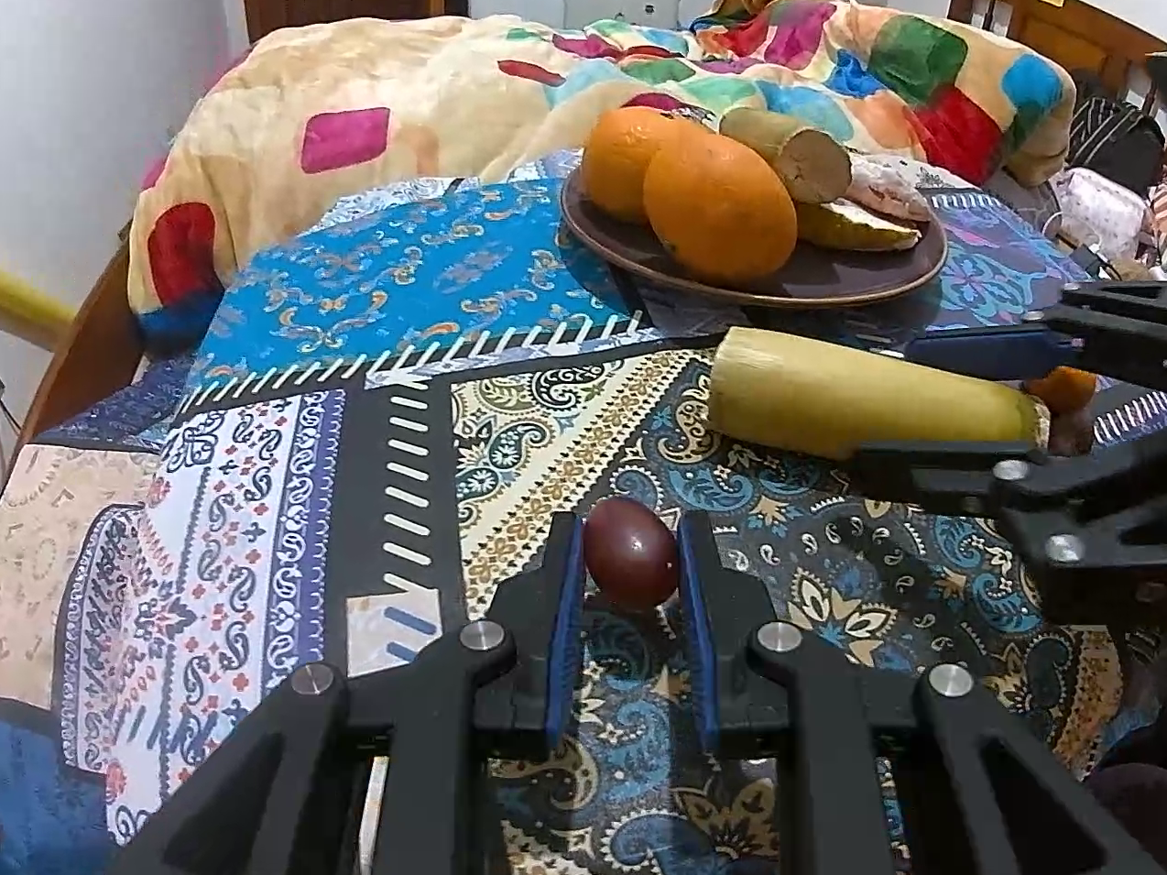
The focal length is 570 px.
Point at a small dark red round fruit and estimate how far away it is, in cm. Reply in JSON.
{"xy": [630, 552], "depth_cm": 11.0}
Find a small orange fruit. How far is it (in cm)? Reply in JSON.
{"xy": [1065, 388], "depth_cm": 17.1}
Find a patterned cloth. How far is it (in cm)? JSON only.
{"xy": [267, 456], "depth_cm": 16.1}
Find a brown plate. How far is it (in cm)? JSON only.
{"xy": [862, 273], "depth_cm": 23.8}
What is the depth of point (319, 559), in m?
0.136
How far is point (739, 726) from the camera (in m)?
0.065
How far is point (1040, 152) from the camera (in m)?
0.635
